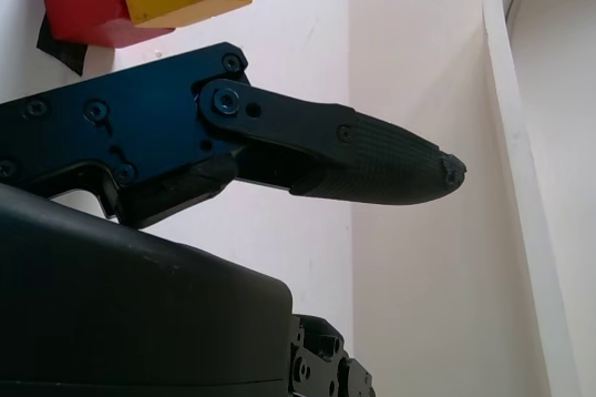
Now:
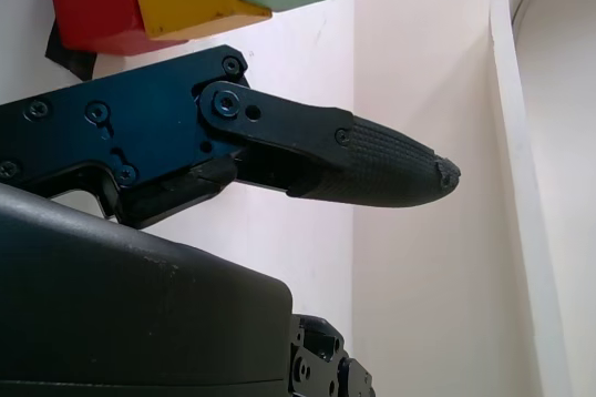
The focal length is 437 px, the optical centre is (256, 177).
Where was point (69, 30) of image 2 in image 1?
[58, 22]
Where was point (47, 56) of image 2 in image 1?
[38, 46]
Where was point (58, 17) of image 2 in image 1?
[48, 9]
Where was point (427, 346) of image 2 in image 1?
[431, 338]
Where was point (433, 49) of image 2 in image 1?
[429, 44]
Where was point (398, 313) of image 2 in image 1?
[401, 306]
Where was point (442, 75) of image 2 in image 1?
[439, 70]
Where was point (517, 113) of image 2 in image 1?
[513, 103]
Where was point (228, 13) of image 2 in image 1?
out of view
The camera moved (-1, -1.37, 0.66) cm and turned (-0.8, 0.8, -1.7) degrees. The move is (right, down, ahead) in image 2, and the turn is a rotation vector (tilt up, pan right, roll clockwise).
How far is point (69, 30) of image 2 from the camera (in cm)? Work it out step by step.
In image 1: (58, 22)
Lens distortion: small
With the camera's turn undone = (58, 22) rotated by (0.8, -0.8, 1.7) degrees = (54, 8)
Disparity in y = 8 - 30 = -22 px
Pixels from centre = 8 - 177 = -169 px
Depth = (focal length * move down - pixels from centre * move ahead) / disparity = (437 * (-1.37) - (-169) * 0.66) / (-22) = (-598.69 - (-111.54)) / (-22) = -487.15 / (-22) = 22.1 cm
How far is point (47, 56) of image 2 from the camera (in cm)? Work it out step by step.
In image 1: (38, 46)
Lens distortion: small
With the camera's turn undone = (38, 46) rotated by (0.8, -0.8, 1.7) degrees = (33, 32)
Disparity in y = 32 - 56 = -24 px
Pixels from centre = 32 - 177 = -145 px
Depth = (focal length * move down - pixels from centre * move ahead) / disparity = (437 * (-1.37) - (-145) * 0.66) / (-24) = (-598.69 - (-95.7)) / (-24) = -502.99 / (-24) = 21.0 cm
